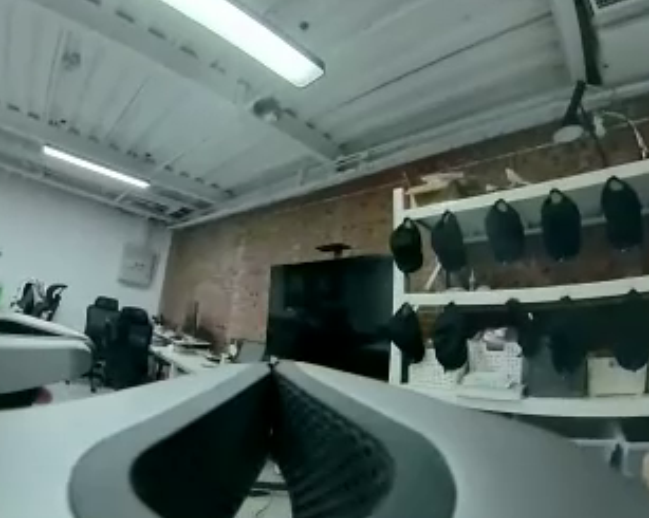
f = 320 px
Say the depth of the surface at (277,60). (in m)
The surface at (277,60) has a depth from the camera of 1.365 m.
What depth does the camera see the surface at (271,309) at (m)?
In this image, the depth of the surface at (271,309) is roughly 2.495 m.
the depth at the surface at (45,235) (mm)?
The surface at (45,235) appears at a camera distance of 3658 mm.
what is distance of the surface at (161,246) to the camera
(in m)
The surface at (161,246) is at a depth of 4.742 m.
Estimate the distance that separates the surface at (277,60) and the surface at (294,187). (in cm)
The estimated distance from the surface at (294,187) to the surface at (277,60) is 172.6 cm.
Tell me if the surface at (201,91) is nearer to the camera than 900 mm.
No.
